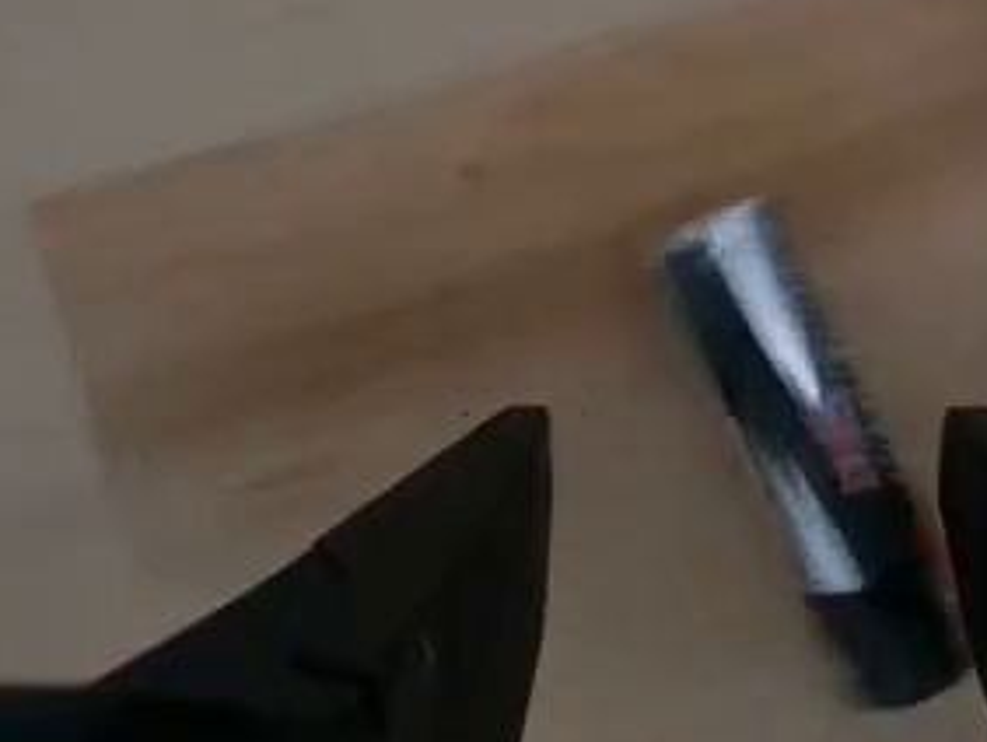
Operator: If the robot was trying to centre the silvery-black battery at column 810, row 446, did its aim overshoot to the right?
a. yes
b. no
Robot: b
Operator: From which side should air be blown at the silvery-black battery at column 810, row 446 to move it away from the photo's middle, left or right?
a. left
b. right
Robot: a
